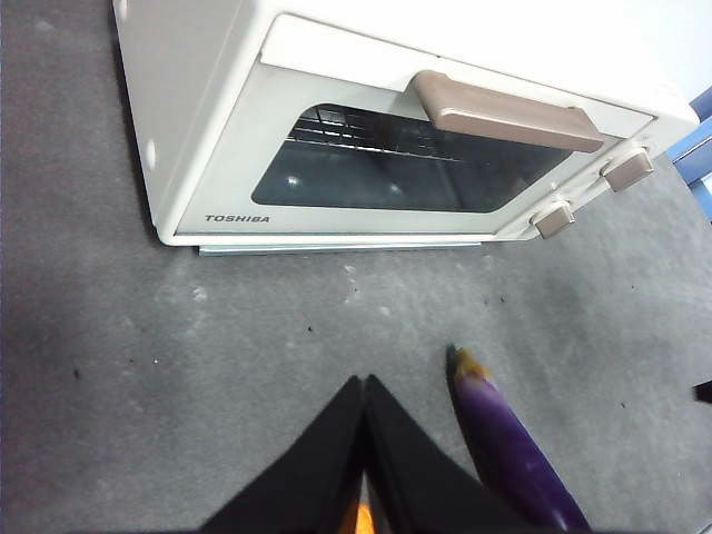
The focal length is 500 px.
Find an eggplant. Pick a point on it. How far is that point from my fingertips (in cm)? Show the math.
Where the fingertips would meet: at (368, 389), depth ≈ 12.3 cm
Eggplant: at (515, 470), depth ≈ 35.7 cm
Forward = object depth − fingertip depth = 35.7 − 12.3 = 23.4 cm
Right of the fingertips ≈ 10.5 cm
Down from the fingertips ≈ 11.3 cm
Distance = √(forward² + right² + down²) = √(23.4² + 10.5² + 11.3²) = 28.0 cm
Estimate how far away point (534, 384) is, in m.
0.460
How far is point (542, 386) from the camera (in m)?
0.463
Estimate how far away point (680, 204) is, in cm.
87.3
